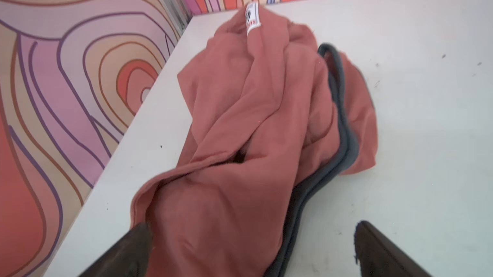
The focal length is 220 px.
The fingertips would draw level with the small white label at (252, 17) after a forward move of 18.3 centimeters.
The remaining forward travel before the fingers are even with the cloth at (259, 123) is 10.8 centimeters.
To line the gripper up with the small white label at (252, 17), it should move 0.4 centimeters right and 6.9 centimeters up.
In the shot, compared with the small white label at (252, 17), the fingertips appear lower.
